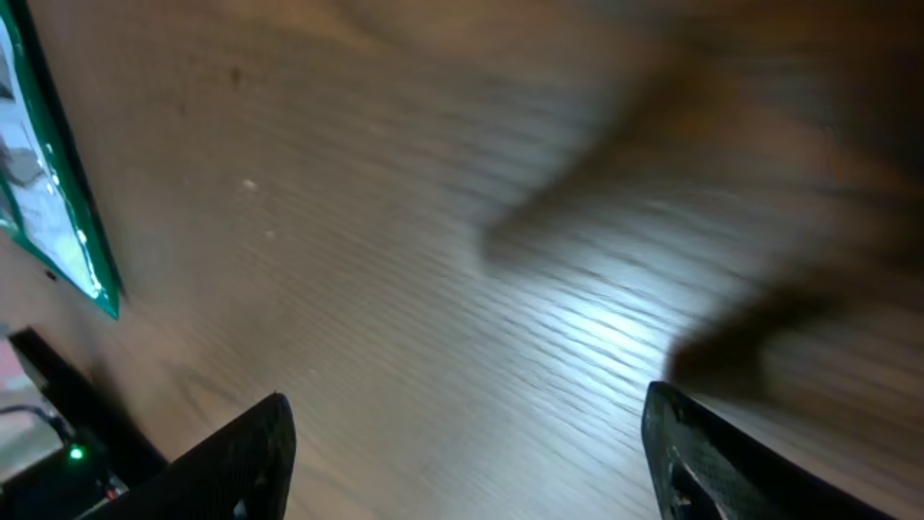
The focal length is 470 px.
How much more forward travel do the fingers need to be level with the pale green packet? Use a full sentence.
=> The forward distance from the fingertips along the gripper's axis to the pale green packet is 162 mm.
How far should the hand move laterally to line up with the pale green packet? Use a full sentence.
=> Compared with the fingertips, the pale green packet sits off to the side by 221 mm left.
